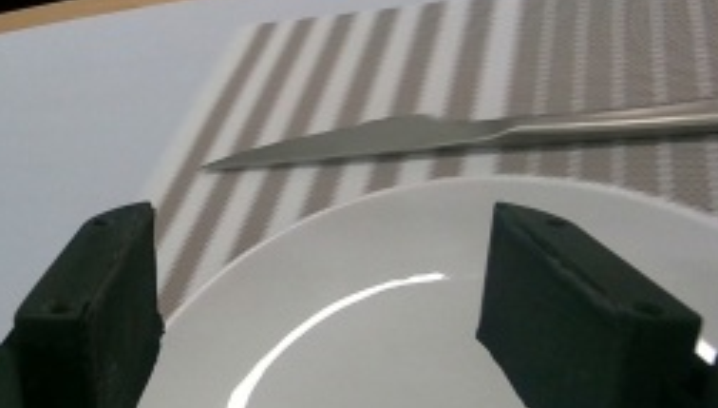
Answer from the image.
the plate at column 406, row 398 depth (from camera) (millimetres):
174
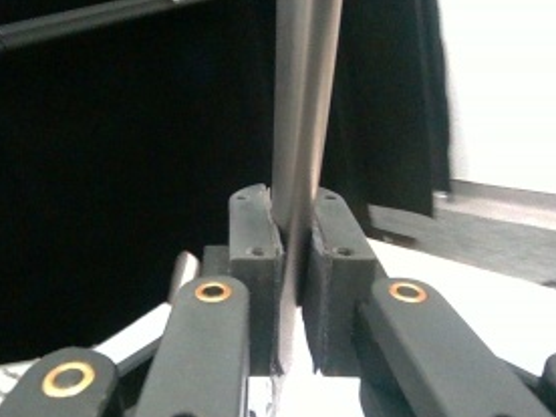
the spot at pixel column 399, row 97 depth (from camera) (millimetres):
1426
